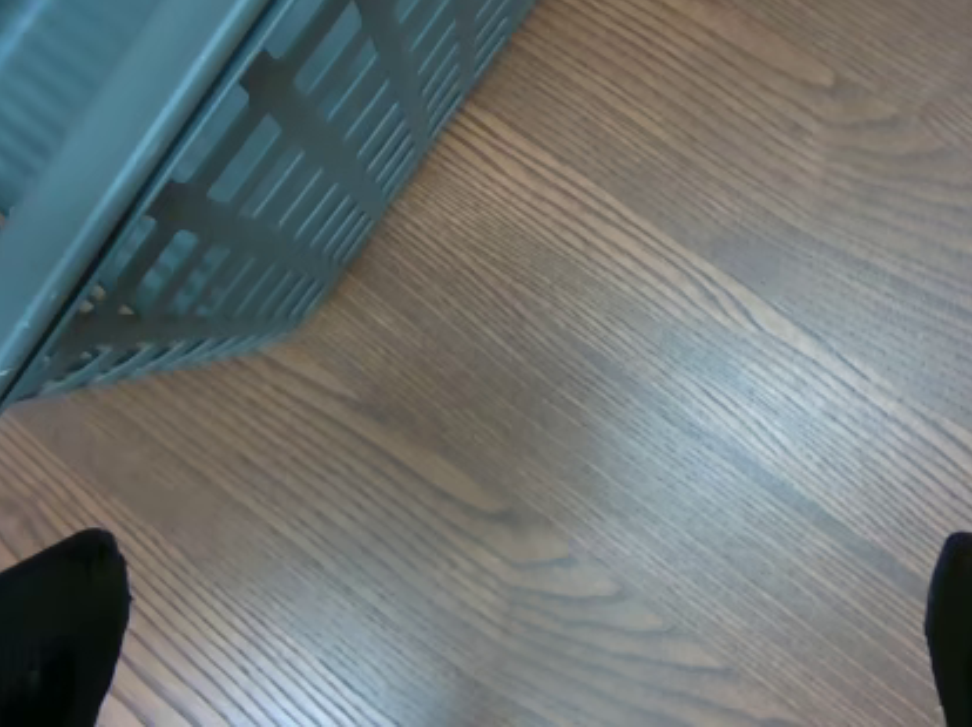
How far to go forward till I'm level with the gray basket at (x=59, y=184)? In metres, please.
0.063 m

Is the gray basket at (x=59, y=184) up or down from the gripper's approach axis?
up

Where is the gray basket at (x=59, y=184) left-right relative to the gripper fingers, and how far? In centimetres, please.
8.3 cm to the left

